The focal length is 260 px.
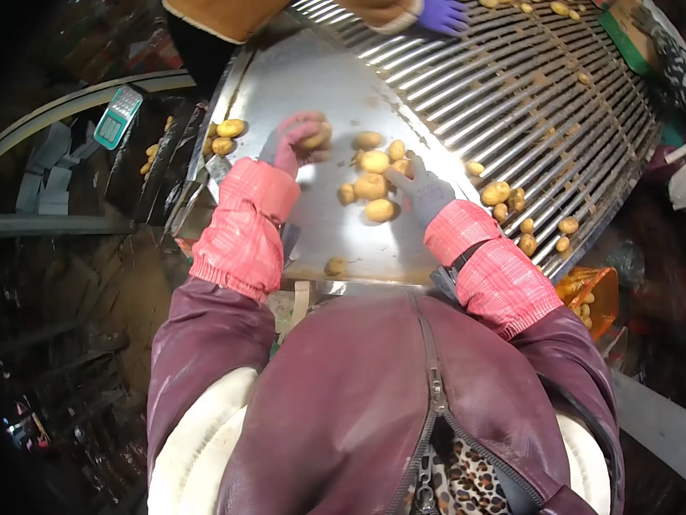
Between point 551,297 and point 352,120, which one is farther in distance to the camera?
point 352,120

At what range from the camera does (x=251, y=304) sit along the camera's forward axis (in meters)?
0.31

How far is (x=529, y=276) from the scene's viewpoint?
0.882ft

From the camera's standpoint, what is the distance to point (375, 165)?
0.45 meters

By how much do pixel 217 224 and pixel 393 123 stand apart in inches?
14.55

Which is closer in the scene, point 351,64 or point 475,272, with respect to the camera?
point 475,272

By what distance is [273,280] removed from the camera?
0.33 metres

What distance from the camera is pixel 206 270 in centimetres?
28.5

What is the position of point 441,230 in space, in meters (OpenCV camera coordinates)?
(0.143, -0.040, 0.363)

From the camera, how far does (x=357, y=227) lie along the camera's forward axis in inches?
19.32

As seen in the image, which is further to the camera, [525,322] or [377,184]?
[377,184]

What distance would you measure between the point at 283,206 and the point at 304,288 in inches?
6.00

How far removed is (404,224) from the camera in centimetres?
46.5

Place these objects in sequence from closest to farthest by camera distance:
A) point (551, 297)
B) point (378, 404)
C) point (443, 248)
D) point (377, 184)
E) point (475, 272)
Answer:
point (378, 404), point (551, 297), point (475, 272), point (443, 248), point (377, 184)

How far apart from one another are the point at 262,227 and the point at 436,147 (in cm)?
36.0

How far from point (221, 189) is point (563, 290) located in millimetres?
942

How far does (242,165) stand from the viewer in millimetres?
322

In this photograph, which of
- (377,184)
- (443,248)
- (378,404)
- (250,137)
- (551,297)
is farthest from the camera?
(250,137)

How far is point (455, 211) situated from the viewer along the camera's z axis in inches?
13.78

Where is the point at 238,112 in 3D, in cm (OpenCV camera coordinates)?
(-24.7, -32.5, 50.1)

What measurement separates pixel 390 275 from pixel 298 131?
0.965ft

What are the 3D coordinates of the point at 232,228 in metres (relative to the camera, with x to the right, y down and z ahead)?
(-0.136, -0.035, 0.302)

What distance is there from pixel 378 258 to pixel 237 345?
311mm
